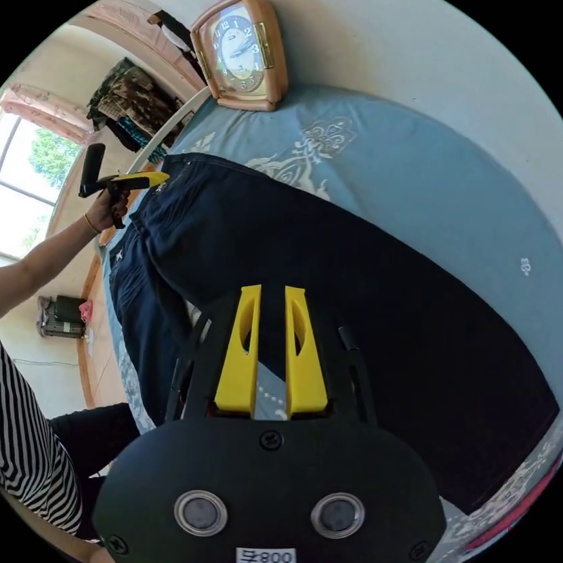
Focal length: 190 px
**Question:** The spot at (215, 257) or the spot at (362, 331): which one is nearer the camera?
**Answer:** spot at (362, 331)

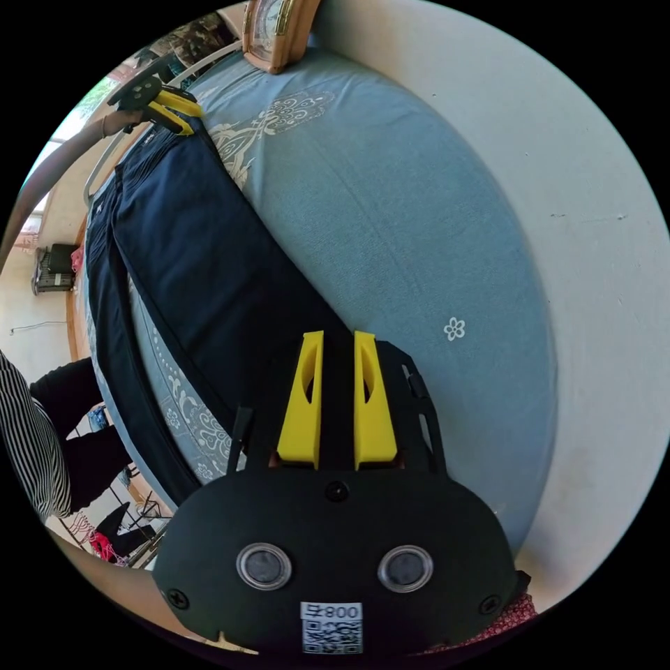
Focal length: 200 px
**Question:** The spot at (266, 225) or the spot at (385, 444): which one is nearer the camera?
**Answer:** spot at (385, 444)

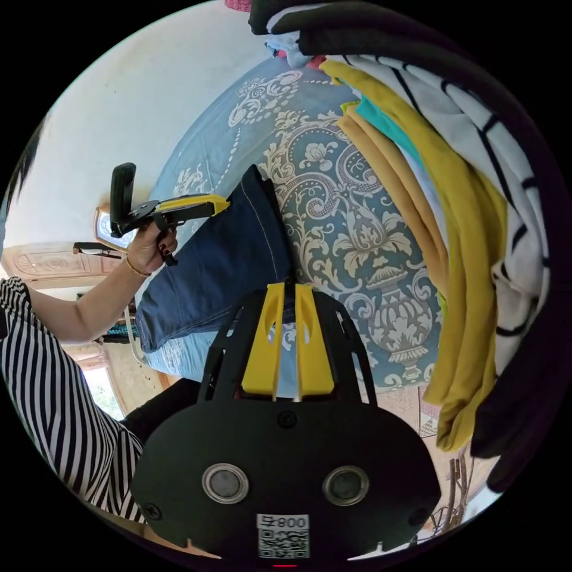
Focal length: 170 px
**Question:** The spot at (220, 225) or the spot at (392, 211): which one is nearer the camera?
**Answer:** spot at (392, 211)

